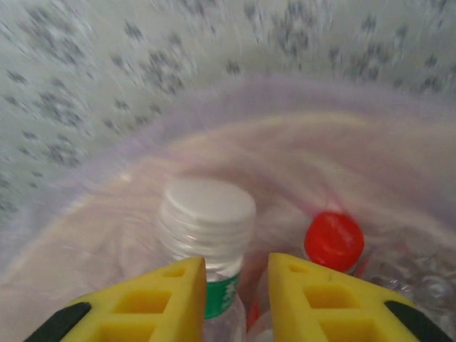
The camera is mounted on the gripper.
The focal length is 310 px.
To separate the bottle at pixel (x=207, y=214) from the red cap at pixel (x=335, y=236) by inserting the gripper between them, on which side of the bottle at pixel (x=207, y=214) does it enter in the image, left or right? right
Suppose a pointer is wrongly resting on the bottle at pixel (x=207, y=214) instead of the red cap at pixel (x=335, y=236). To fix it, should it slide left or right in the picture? right
